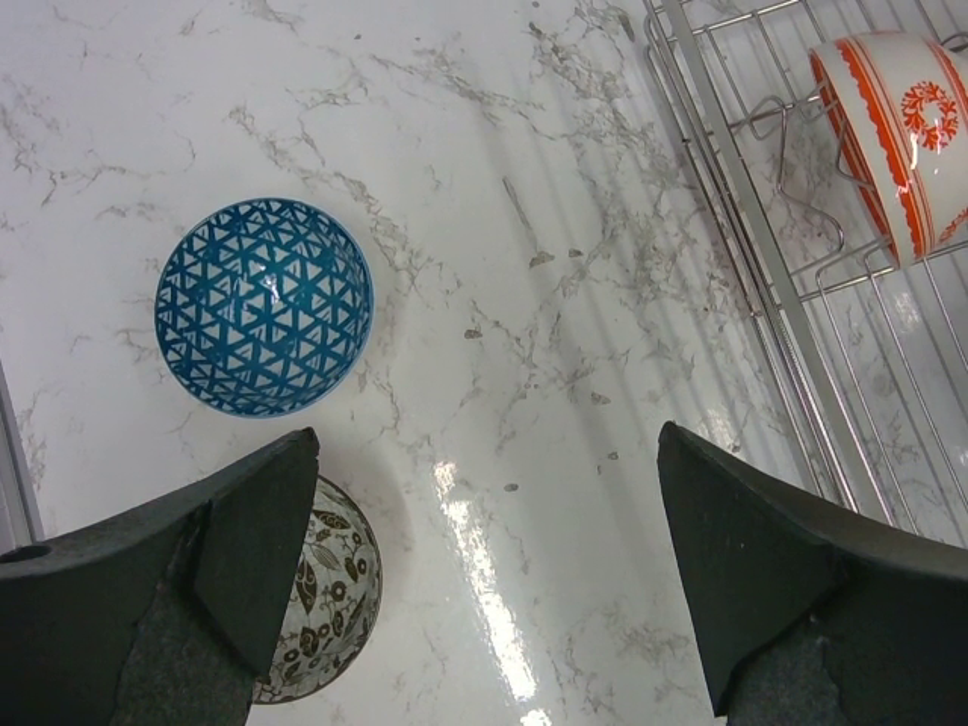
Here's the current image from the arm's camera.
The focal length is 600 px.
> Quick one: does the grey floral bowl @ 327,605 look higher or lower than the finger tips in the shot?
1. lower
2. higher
1
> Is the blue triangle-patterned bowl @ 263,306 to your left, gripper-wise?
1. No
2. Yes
2
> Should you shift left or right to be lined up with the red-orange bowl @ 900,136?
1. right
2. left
1
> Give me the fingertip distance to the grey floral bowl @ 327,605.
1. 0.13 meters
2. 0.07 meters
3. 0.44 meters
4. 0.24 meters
4
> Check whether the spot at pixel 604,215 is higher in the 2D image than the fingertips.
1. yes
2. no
1
